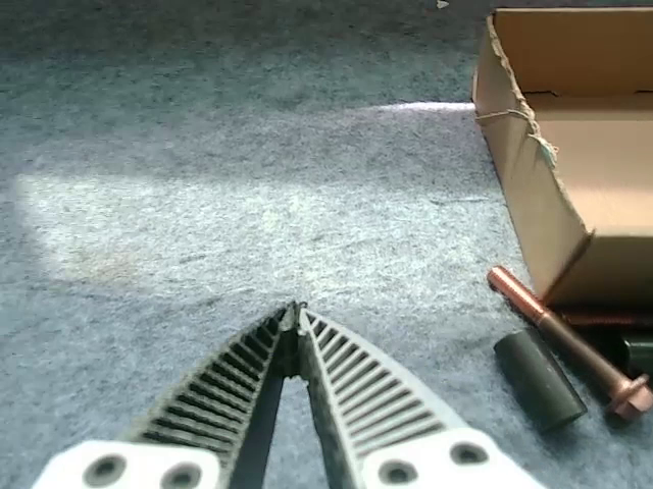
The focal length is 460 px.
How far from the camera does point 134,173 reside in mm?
257

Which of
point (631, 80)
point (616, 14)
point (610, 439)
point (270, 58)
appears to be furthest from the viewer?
point (270, 58)

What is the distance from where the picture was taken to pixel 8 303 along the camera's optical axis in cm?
20.9

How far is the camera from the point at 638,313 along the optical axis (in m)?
0.19

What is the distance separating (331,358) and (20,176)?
23.7cm

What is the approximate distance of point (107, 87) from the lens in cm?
30.6

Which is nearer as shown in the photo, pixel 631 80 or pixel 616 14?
pixel 616 14

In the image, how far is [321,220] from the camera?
233mm

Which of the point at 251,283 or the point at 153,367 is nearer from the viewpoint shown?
the point at 153,367

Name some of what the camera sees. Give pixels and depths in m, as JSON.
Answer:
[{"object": "carpet", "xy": [205, 204], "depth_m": 0.242}]

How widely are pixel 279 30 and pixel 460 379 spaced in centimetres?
27.9

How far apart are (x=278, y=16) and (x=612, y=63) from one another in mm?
231

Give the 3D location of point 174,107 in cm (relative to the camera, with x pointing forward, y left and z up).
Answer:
(29.1, 9.6, 8.6)

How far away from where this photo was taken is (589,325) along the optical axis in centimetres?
19.1

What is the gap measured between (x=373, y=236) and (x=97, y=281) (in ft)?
0.43

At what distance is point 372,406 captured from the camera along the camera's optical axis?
0.09 meters

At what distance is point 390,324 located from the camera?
0.20 meters

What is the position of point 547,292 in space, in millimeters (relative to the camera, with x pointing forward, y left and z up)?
(194, -92, -20)
